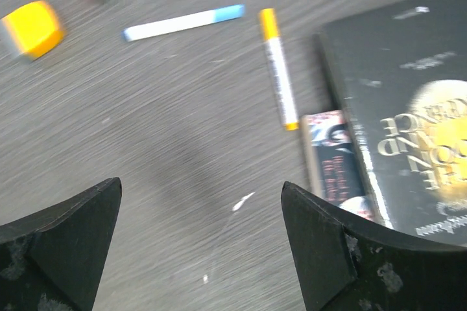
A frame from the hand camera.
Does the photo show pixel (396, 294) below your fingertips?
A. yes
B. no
A

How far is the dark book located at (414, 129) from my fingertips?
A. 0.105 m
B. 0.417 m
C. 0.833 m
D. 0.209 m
D

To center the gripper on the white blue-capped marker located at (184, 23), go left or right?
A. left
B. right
A

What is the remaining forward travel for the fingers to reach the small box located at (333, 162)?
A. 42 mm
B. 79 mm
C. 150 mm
B

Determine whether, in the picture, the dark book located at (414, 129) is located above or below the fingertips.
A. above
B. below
A

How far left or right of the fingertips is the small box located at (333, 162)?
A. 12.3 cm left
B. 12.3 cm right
B

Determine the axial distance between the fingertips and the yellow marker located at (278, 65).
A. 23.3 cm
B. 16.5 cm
B

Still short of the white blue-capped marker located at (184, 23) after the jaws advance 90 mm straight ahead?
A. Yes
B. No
A

